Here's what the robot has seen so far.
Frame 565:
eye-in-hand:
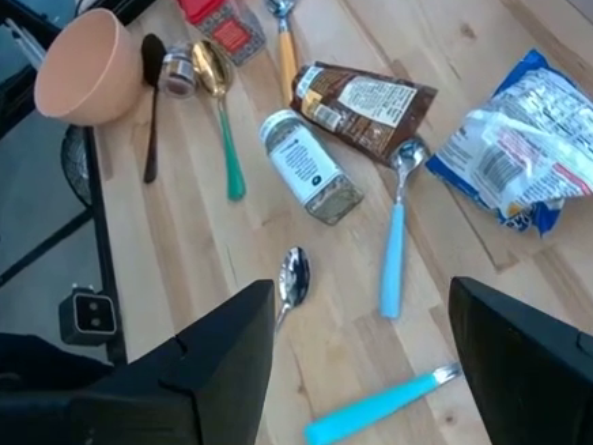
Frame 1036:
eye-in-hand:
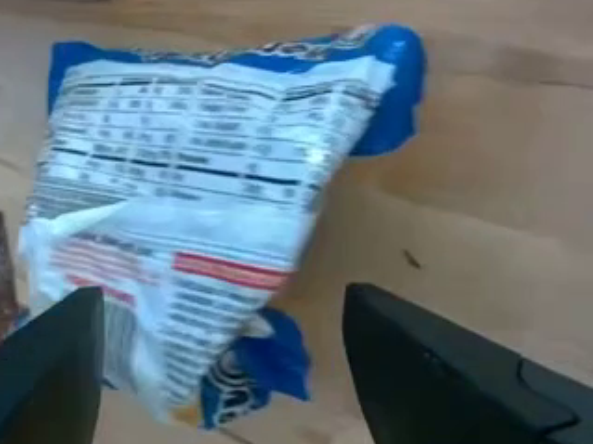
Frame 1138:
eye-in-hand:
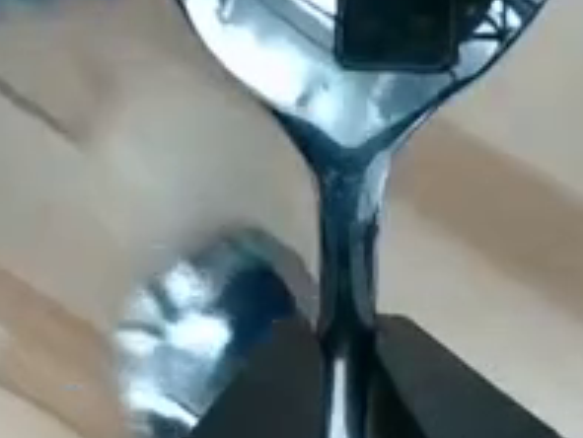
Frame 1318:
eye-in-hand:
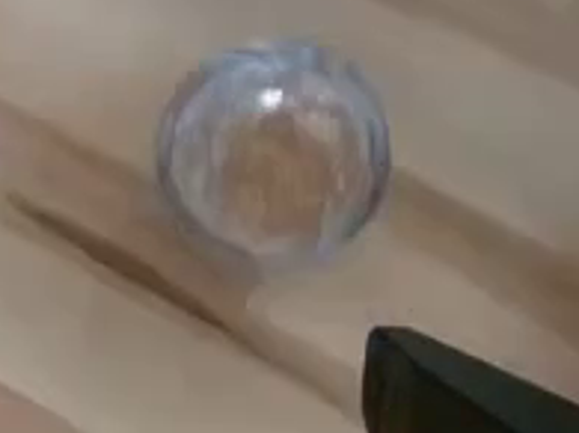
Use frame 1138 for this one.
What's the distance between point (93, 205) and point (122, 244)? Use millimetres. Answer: 10 mm
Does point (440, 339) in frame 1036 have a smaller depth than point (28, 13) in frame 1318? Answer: yes
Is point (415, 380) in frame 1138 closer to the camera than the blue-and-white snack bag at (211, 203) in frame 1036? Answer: yes
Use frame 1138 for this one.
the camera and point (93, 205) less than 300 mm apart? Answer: yes
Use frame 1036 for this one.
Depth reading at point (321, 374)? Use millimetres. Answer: 181 mm
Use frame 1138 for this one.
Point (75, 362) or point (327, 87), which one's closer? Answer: point (327, 87)
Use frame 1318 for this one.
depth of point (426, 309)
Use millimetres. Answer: 225 mm
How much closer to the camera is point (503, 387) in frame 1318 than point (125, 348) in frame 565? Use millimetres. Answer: 382 mm
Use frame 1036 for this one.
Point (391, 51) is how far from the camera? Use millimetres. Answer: 132 mm
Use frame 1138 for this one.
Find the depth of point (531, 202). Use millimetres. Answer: 184 mm
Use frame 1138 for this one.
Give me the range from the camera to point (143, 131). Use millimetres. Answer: 197 mm
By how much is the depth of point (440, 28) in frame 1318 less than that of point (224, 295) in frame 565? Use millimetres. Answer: 213 mm
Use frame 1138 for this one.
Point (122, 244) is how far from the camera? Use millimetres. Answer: 202 mm
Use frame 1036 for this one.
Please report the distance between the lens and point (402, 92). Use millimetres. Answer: 133 mm
